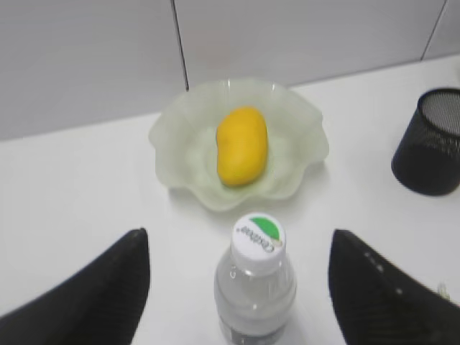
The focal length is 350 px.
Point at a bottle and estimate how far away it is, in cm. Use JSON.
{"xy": [255, 288], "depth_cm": 21.7}
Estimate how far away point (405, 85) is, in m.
0.549
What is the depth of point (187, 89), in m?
0.515
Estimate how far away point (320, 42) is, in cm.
51.5
